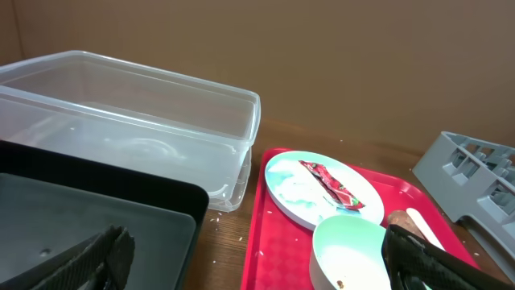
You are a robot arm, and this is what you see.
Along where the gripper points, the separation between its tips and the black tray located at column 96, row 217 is 14.9 centimeters.
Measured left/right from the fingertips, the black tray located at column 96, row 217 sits 17.7 centimeters left.
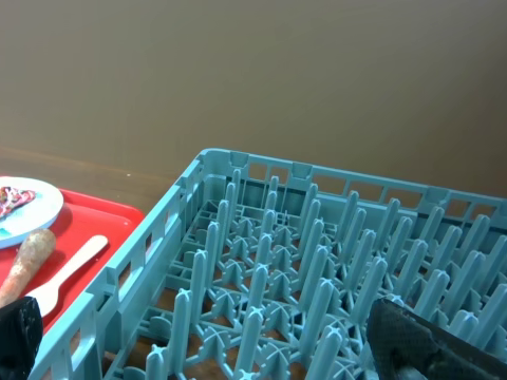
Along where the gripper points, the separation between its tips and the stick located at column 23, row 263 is 21.7 centimeters.
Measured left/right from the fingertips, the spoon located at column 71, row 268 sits 14.9 centimeters left.
